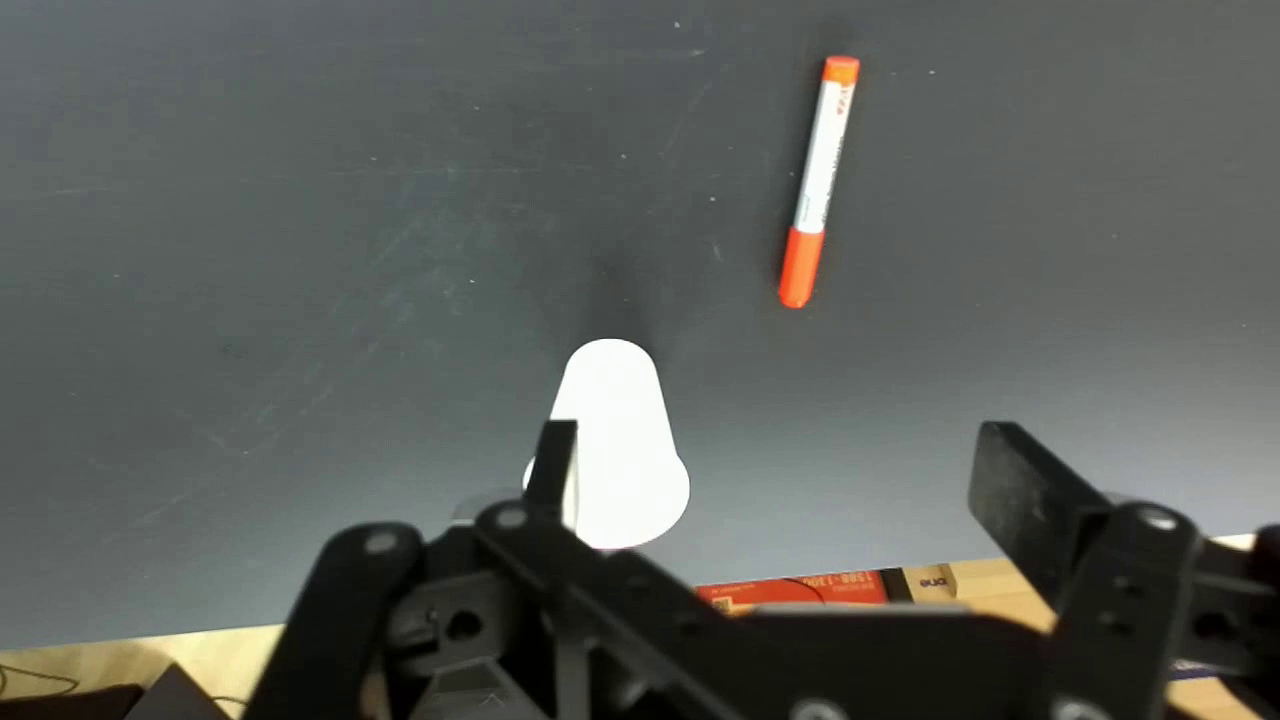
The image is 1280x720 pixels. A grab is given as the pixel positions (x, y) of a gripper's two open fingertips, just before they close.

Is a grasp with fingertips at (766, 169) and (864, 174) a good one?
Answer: Yes

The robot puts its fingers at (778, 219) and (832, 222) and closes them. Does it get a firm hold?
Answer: Yes

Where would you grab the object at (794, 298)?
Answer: [[779, 187], [845, 191]]

